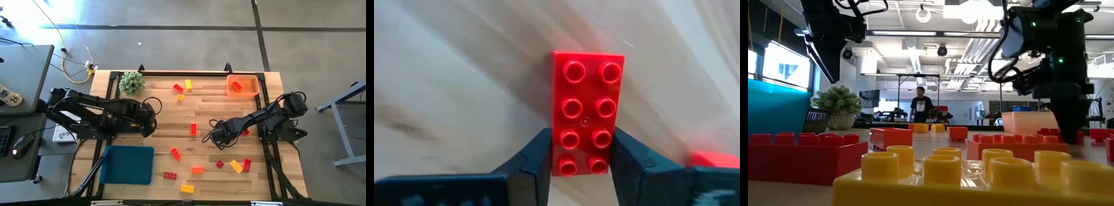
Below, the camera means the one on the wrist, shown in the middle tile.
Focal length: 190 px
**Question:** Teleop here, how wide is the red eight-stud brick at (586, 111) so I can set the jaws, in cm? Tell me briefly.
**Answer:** About 2.9 cm.

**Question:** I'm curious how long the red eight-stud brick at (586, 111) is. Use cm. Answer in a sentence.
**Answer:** I'd put the red eight-stud brick at (586, 111) at 5.9 cm.

